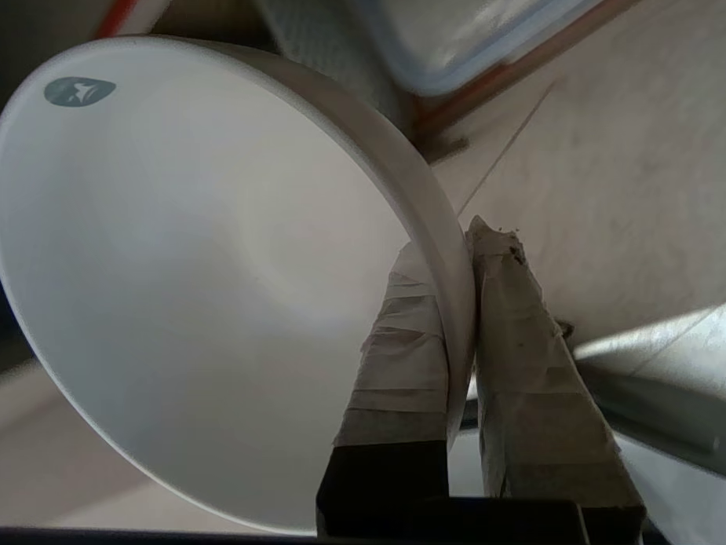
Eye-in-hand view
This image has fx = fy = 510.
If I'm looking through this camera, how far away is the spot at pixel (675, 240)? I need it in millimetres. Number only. 581
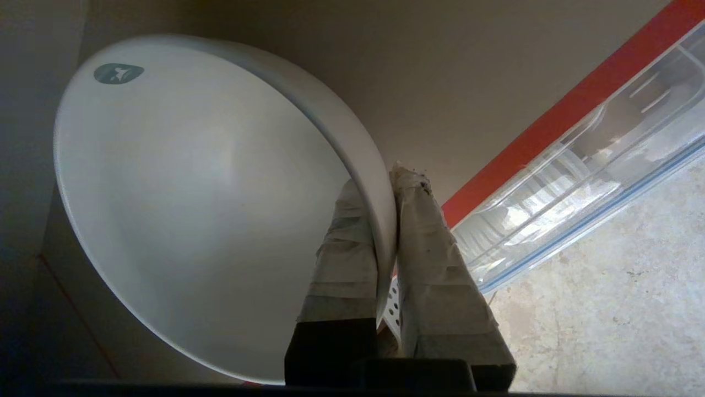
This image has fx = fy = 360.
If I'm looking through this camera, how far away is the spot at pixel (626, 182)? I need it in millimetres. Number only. 270
